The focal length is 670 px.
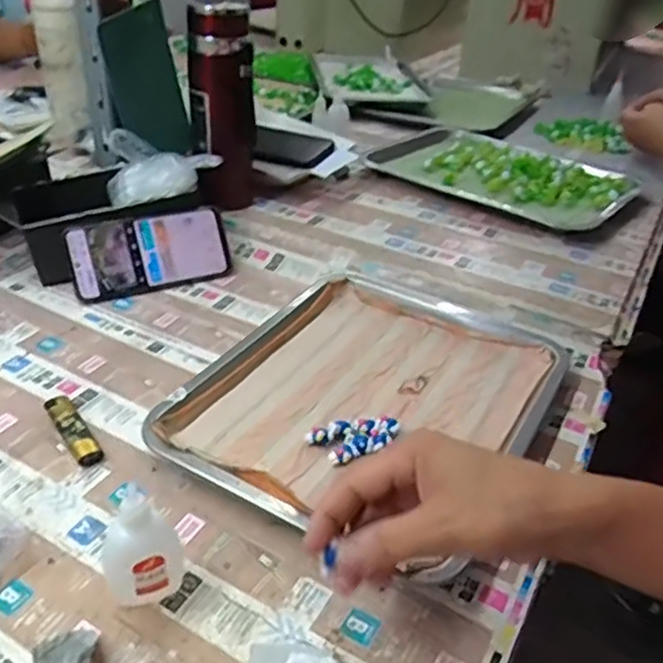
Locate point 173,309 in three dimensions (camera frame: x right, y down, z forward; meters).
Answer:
(-0.158, -0.022, 0.667)

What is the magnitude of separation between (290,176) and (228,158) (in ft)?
0.295

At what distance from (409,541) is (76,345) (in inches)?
15.78

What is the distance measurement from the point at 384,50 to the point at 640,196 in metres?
0.608

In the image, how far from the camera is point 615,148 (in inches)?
35.68

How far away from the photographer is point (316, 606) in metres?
0.413

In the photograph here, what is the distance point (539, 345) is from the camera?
0.614 m

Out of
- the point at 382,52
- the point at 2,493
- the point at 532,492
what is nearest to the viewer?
the point at 532,492

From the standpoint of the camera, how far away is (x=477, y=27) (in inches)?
48.27

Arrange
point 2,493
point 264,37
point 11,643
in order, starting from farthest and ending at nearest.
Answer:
point 264,37 → point 2,493 → point 11,643

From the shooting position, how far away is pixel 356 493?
13.86 inches

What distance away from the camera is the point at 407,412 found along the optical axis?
559mm

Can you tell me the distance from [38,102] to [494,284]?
754 mm

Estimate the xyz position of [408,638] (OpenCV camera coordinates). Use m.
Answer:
(0.046, 0.183, 0.398)

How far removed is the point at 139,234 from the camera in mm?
682

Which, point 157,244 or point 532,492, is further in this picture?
point 157,244

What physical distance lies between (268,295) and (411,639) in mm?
387

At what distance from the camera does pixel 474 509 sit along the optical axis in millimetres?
328

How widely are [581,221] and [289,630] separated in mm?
574

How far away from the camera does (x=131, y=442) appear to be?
0.515 meters

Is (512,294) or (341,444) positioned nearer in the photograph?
(341,444)

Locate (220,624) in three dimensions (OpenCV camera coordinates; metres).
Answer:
(-0.066, 0.175, 0.399)

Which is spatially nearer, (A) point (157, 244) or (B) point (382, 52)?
(A) point (157, 244)
